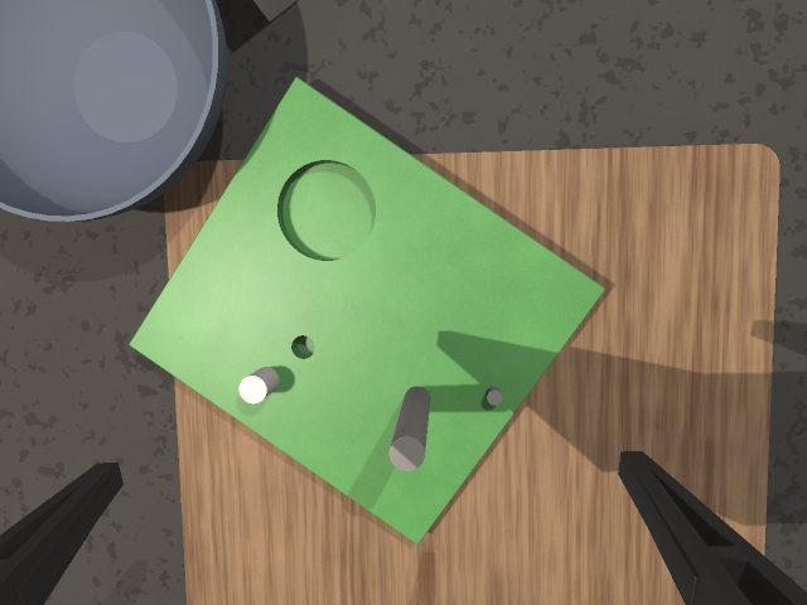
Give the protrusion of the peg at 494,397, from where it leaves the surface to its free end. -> About 0.7 cm
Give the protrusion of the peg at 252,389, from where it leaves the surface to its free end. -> About 1.8 cm
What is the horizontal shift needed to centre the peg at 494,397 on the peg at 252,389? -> About 9.9 cm
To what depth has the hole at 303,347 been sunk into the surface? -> About 1.0 cm
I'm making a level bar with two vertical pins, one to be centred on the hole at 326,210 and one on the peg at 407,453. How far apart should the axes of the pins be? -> About 8.9 cm
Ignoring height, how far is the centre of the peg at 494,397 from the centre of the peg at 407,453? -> About 3.3 cm
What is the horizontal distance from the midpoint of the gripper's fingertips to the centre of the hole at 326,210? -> About 7.0 cm
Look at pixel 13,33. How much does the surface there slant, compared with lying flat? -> About 44 deg
